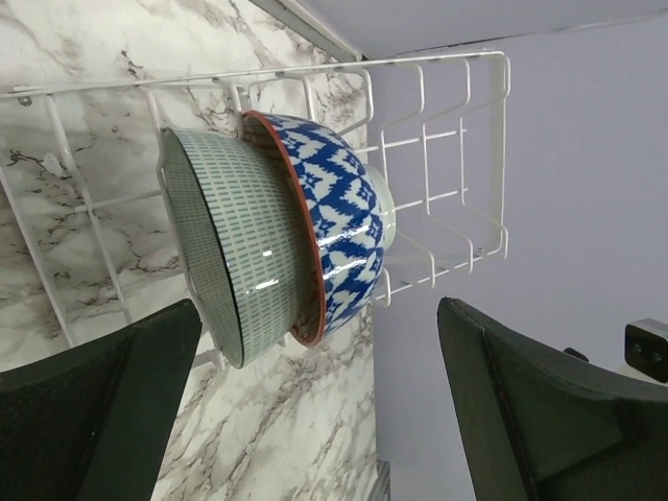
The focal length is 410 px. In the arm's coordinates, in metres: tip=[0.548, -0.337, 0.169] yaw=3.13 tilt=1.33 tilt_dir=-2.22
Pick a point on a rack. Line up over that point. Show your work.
Rack: at (47, 96)
Going straight down, the gripper lands at: (269, 305)
Error right in the picture ≈ -0.007 m
Error up in the picture ≈ 0.099 m
Picture right, in the arm's axes = (cos(yaw), sin(yaw)) = (cos(3.13), sin(3.13)) = (-1.000, 0.012)
Picture up, in the arm's axes = (-sin(yaw), cos(yaw)) = (-0.012, -1.000)
Move = error right × picture right + error up × picture up = -0.007 × (-1.000, 0.012) + 0.099 × (-0.012, -1.000) = (0.006, -0.099) m
Goal = tip + move = (0.548, -0.337) + (0.006, -0.099) = (0.554, -0.436) m
Distance to move = √(0.006² + (-0.099)²) = 0.099 m
Lined up already (within 0.02 m)? 0.099 ≥ 0.02, so no
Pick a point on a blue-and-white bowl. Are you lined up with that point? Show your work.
Blue-and-white bowl: at (341, 204)
Going straight down, the gripper lands at: (269, 305)
Error right in the picture ≈ 0.010 m
Error up in the picture ≈ 0.039 m
Picture right, in the arm's axes = (cos(yaw), sin(yaw)) = (cos(3.13), sin(3.13)) = (-1.000, 0.012)
Picture up, in the arm's axes = (-sin(yaw), cos(yaw)) = (-0.012, -1.000)
Move = error right × picture right + error up × picture up = 0.010 × (-1.000, 0.012) + 0.039 × (-0.012, -1.000) = (-0.010, -0.039) m
Goal = tip + move = (0.548, -0.337) + (-0.010, -0.039) = (0.538, -0.376) m
Distance to move = √((-0.010)² + (-0.039)²) = 0.040 m
Lined up (within 0.02 m)? 0.040 ≥ 0.02, so no
